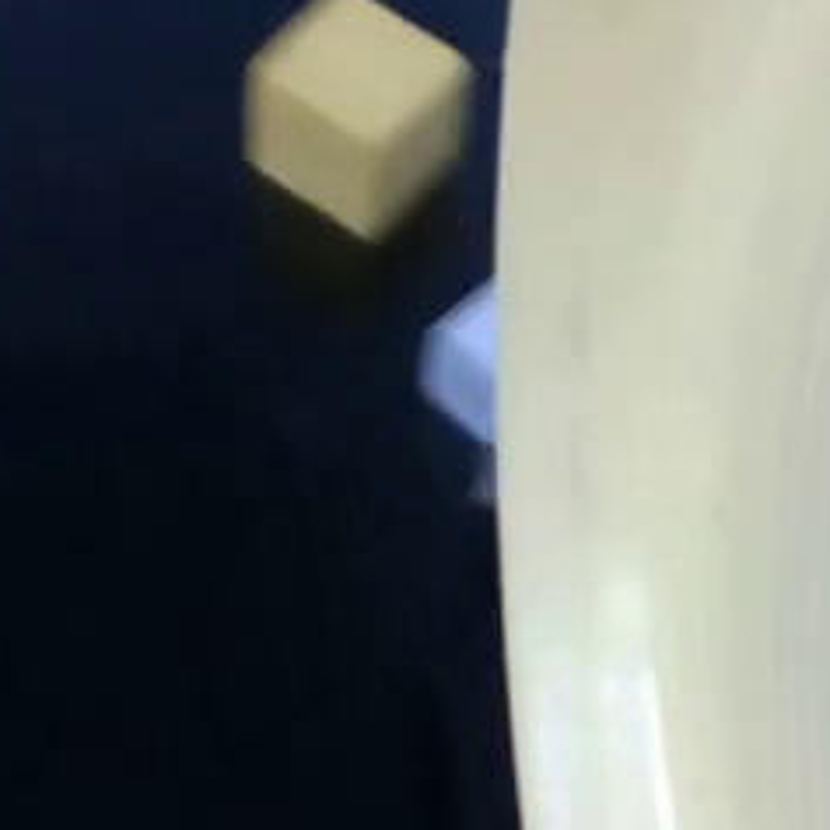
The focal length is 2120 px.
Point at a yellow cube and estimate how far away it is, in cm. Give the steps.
Location: (358, 99)
Edge pixels: (259, 49), (445, 167)
Apparent span = √((445 − 259)² + (167 − 49)²) = 220 px
Actual span ≈ 5.3 cm
Distance from the camera = focal length × actual span ÷ apparent span = 2120 × 5.3 ÷ 220 = 51.1 cm
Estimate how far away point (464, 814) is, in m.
0.449
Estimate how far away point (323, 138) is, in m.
0.493
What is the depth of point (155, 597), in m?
0.459
